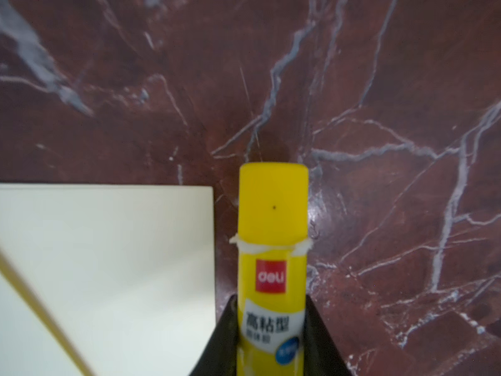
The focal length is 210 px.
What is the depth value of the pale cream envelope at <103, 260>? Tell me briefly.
Depth: 9.1 centimeters.
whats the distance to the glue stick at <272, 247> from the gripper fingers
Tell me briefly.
The gap is 4.2 centimeters.
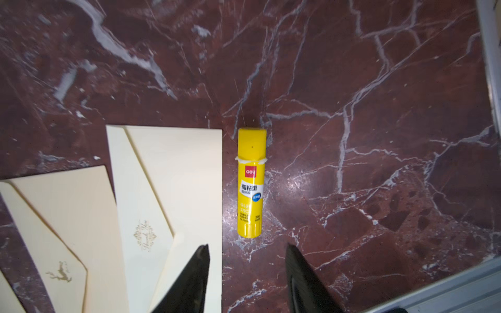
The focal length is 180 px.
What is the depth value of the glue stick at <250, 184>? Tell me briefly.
Depth: 16.0 centimeters.
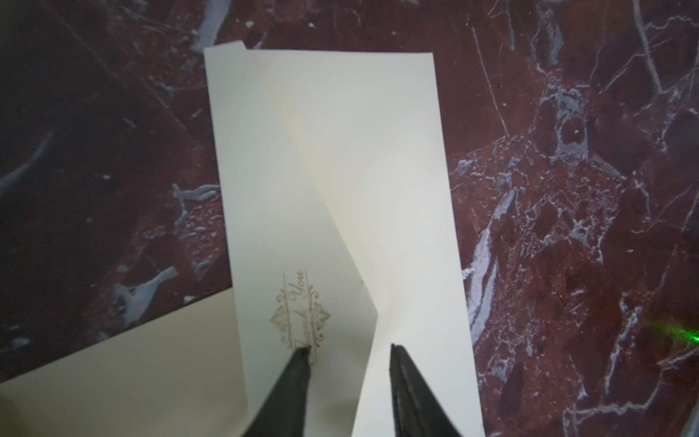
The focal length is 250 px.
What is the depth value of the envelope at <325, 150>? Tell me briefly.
Depth: 11.7 centimeters.
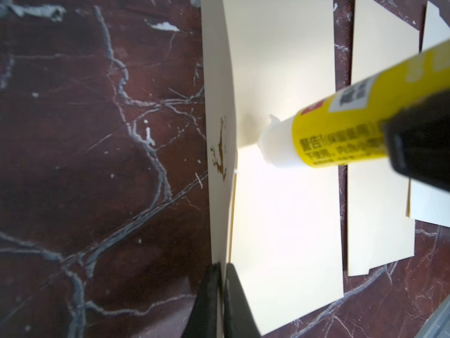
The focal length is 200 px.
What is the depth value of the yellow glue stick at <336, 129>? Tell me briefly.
Depth: 6.6 centimeters.
